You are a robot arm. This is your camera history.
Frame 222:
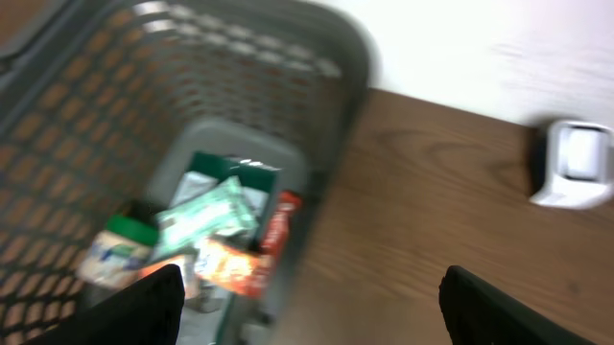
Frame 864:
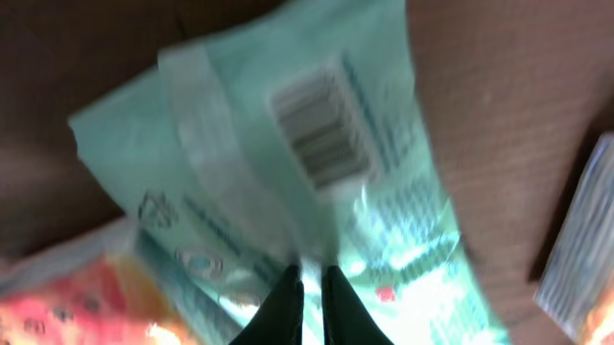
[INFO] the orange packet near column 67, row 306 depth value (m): 0.07
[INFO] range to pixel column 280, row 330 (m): 0.06
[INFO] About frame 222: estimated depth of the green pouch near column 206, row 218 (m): 0.44
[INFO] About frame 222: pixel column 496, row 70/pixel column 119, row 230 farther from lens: pixel column 496, row 70
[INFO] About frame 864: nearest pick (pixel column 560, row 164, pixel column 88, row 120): pixel column 88, row 120
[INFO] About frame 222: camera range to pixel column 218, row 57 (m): 0.38
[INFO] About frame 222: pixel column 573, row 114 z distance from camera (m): 0.49
